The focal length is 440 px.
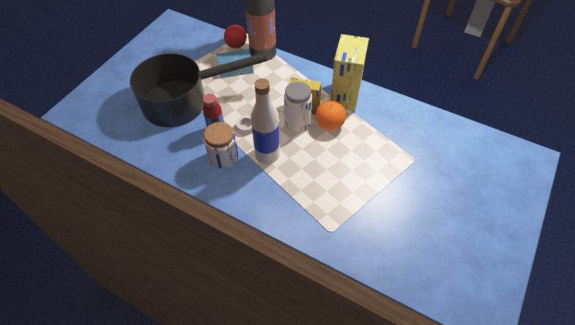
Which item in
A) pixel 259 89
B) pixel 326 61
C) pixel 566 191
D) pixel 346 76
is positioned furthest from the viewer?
pixel 326 61

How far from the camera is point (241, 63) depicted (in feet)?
3.499

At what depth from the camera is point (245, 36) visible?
123.7cm

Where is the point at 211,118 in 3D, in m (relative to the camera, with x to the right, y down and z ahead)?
(-0.178, -0.102, 1.021)

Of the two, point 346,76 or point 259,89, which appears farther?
point 346,76

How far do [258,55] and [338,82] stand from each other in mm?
204

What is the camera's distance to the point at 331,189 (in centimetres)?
98.4

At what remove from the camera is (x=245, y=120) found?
43.08 inches

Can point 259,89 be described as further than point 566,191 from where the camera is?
No

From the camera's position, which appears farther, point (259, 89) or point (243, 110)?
point (243, 110)

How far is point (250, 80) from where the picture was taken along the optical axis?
46.88 inches

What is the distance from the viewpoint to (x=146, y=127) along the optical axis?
109.9 cm

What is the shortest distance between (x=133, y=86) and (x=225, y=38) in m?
0.307

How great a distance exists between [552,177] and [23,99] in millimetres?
2346

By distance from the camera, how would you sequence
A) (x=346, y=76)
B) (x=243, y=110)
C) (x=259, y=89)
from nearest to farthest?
(x=259, y=89) → (x=346, y=76) → (x=243, y=110)

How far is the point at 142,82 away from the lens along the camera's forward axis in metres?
1.125

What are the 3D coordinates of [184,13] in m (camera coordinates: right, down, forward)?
(-0.621, -0.899, 2.640)

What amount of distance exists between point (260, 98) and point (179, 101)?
0.845ft

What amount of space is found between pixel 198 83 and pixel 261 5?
0.251 meters

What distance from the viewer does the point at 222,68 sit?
1069mm

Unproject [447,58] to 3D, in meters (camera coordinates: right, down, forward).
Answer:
(0.873, -0.569, 2.388)

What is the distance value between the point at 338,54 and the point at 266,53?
270 millimetres

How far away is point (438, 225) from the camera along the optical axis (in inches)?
36.70
